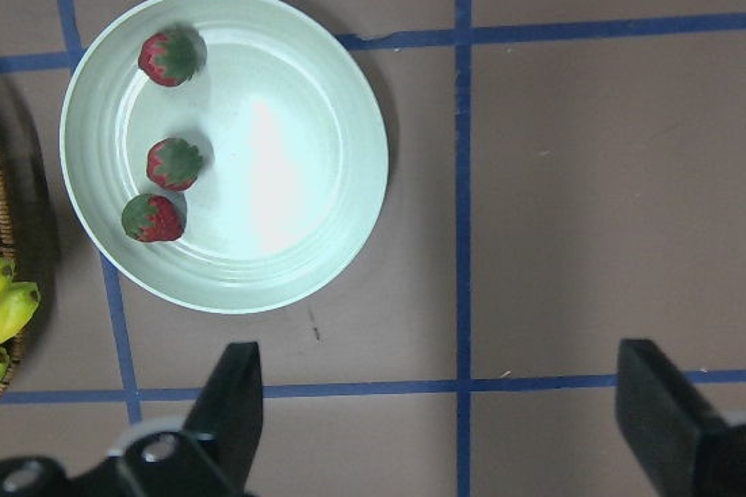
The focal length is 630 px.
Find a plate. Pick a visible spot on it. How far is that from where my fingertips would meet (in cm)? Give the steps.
Where the fingertips would meet: pixel (438, 355), depth ≈ 15.9 cm
Plate: pixel (278, 110), depth ≈ 39.0 cm
Ahead = object depth − fingertip depth = 39.0 − 15.9 = 23.1 cm
Right of the fingertips ≈ -8.2 cm
Down from the fingertips ≈ -9.5 cm
Distance = √(ahead² + right² + down²) = √(23.1² + (-8.2)² + (-9.5)²) = 26.3 cm
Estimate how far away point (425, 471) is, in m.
0.467
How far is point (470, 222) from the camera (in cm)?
41.4
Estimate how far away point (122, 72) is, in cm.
37.8
